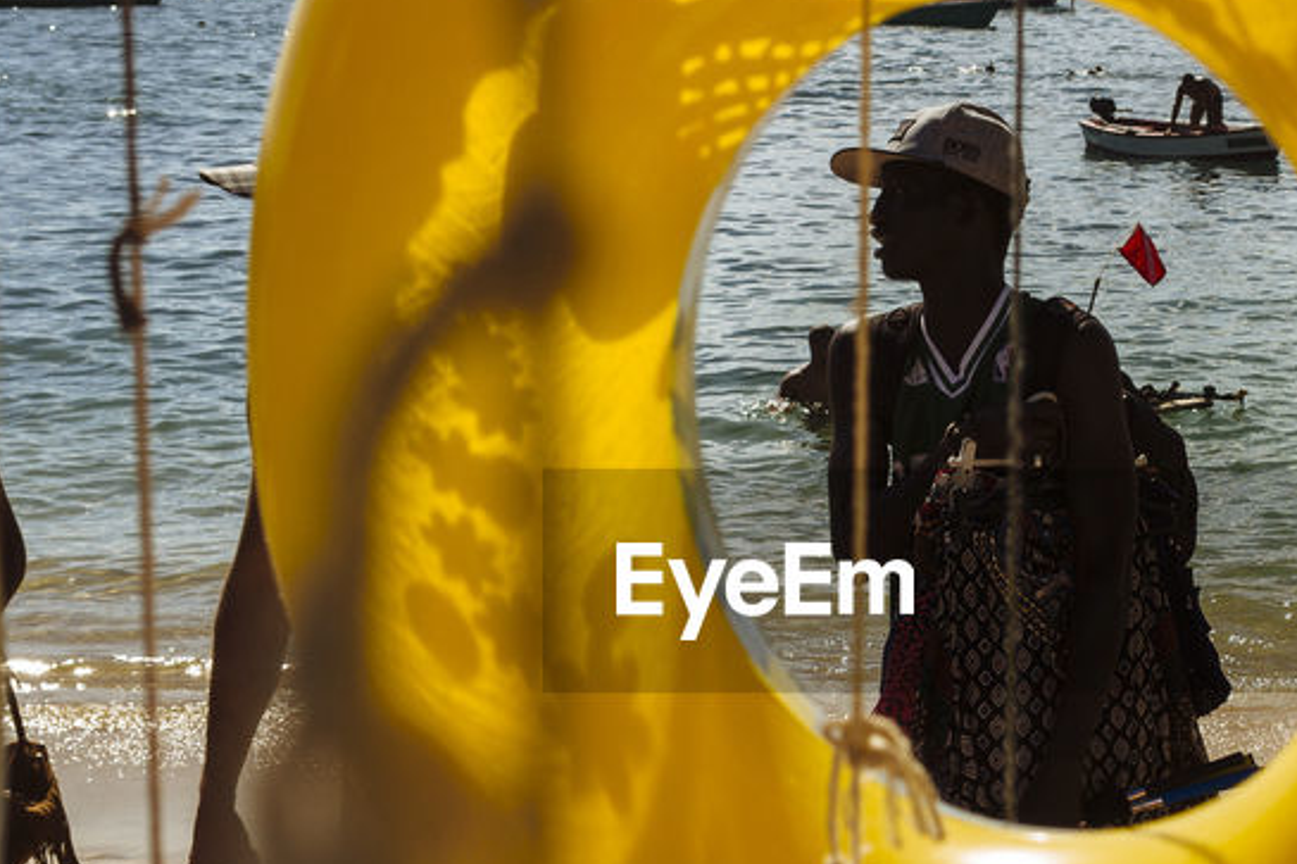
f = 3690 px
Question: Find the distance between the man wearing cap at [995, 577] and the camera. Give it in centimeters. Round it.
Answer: Roughly 495 centimeters

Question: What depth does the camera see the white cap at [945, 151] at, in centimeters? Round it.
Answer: Roughly 488 centimeters

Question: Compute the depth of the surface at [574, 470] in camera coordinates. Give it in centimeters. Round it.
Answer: Roughly 412 centimeters

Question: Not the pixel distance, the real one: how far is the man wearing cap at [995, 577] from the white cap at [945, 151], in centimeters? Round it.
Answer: Roughly 57 centimeters

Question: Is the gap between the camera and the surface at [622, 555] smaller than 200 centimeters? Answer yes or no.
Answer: No

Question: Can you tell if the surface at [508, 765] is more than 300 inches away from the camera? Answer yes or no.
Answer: No

